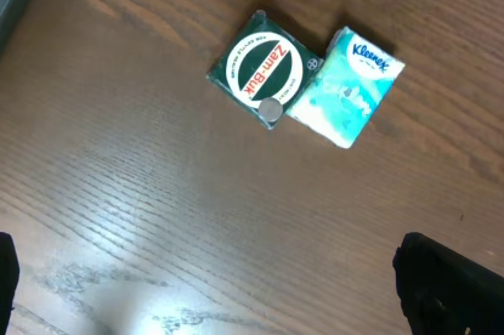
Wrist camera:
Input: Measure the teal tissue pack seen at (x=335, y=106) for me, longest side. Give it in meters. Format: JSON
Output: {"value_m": 0.073}
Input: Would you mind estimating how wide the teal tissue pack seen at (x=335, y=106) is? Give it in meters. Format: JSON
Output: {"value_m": 0.047}
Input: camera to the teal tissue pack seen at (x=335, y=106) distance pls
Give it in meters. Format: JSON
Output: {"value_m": 0.280}
